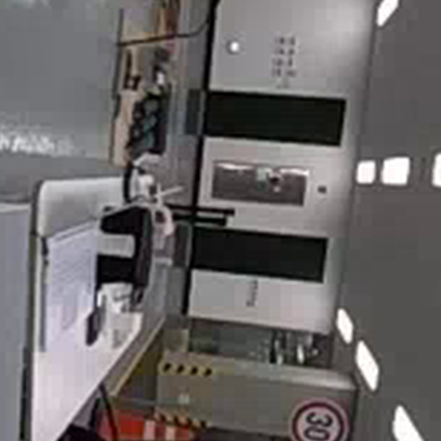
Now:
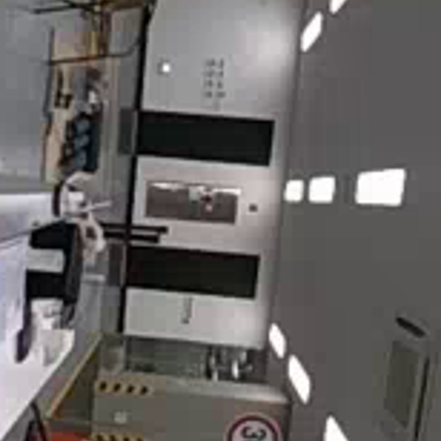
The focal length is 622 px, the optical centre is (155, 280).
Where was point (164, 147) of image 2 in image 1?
[232, 127]
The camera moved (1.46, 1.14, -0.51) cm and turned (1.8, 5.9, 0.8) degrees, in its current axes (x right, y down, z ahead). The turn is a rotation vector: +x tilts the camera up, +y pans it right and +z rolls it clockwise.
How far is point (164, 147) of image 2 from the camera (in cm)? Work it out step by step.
In image 1: (232, 127)
Lens distortion: small
Without the rotation = (232, 127) rotated by (-1.8, -5.9, -0.8) degrees = (165, 148)
Disparity in x = 165 − 164 = 1 px, too small to triangulate
Estimated depth ≈ 733.7 cm
